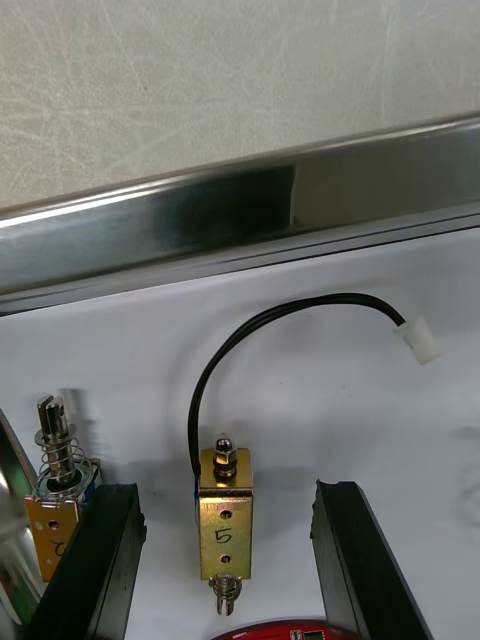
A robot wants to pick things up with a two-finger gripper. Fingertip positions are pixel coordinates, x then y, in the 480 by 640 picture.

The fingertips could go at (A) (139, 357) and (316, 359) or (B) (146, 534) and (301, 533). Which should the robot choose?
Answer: B

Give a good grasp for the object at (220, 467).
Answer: [[161, 527], [287, 526]]

